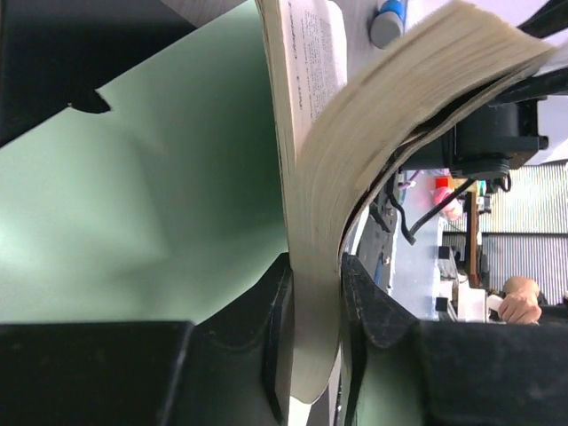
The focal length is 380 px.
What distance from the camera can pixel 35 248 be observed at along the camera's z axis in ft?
0.346

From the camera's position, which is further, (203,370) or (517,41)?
(517,41)

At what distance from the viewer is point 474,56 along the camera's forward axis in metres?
0.102

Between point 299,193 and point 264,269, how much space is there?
0.097 meters

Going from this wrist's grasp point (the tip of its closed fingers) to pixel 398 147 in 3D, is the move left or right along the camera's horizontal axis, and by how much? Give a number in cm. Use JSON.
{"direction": "right", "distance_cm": 2.6}

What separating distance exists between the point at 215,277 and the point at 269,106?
10.1cm

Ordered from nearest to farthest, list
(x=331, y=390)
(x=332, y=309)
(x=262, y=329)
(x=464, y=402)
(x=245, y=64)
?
(x=464, y=402) < (x=262, y=329) < (x=332, y=309) < (x=245, y=64) < (x=331, y=390)

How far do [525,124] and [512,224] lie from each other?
354.8 cm

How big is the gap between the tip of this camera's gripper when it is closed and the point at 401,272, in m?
0.390

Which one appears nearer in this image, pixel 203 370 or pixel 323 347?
pixel 203 370

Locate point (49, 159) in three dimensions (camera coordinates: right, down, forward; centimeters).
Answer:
(-6.4, -1.5, 11.0)

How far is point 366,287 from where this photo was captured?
104 mm

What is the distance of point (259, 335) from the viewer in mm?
71

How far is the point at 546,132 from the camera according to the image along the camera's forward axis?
335 millimetres

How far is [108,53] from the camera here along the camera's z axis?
130 mm

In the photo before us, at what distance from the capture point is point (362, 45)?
37.2 centimetres

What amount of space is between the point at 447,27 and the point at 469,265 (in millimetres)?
2868

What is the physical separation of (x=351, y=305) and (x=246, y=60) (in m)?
0.150

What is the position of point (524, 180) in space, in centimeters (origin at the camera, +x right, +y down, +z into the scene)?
(226.8, -30.5, 340.0)

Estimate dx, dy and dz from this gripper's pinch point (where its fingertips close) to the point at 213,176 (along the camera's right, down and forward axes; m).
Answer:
(-0.041, -0.035, 0.023)

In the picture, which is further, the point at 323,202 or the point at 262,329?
the point at 323,202

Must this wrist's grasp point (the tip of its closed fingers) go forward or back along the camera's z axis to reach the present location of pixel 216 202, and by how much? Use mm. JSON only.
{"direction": "forward", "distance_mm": 25}

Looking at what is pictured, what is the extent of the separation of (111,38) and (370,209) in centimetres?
29.6

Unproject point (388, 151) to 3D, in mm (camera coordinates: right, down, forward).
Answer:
(31, -18, 112)

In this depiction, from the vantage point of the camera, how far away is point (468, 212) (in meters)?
2.735

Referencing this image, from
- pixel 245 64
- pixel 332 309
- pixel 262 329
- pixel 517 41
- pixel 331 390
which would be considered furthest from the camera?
pixel 331 390

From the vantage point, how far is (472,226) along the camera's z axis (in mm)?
2668
